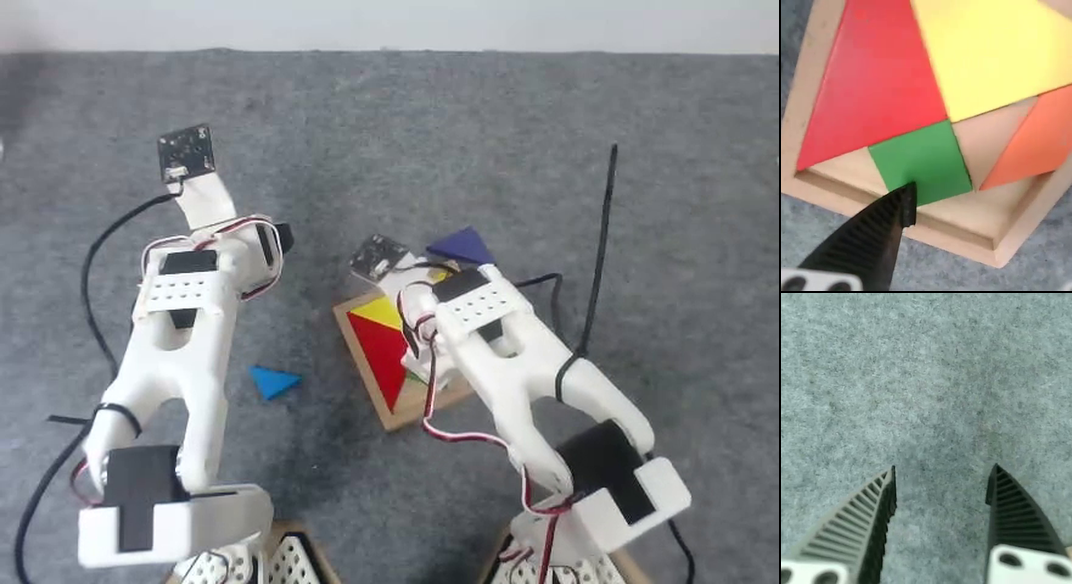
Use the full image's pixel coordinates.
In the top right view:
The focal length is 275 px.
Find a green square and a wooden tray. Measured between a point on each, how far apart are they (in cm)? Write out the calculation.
Green square: at (922, 160), depth ≈ 12.0 cm
Wooden tray: at (792, 176), depth ≈ 12.3 cm
Difference across the image ≈ 5.8 cm
Depth difference = 12.3 - 12.0 = 0.3 cm
Distance = √(difference across the image² + depth difference²) = √(5.8² + 0.3²) = 5.8 cm
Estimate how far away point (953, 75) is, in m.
0.11
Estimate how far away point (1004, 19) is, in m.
0.10
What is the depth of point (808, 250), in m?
0.15
